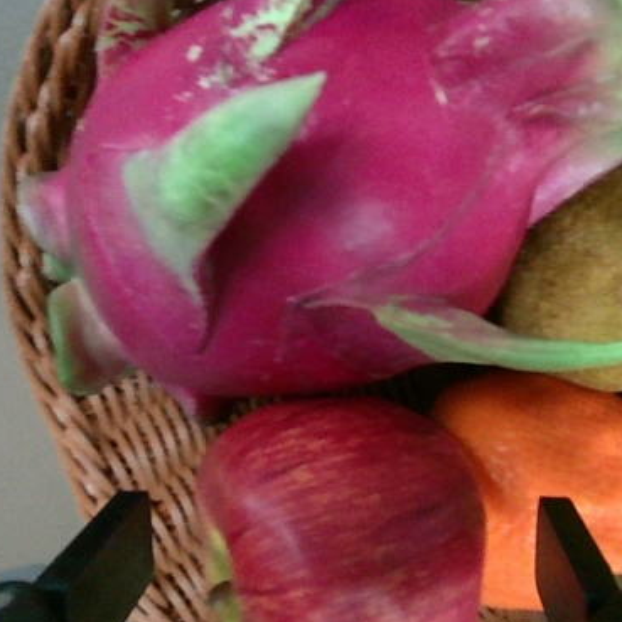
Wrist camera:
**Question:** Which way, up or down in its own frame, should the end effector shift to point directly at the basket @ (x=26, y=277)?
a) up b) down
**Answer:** a) up

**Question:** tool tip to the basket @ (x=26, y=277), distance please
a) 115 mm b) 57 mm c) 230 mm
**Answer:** a) 115 mm

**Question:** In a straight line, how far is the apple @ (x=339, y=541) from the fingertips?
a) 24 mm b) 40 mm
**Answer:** b) 40 mm

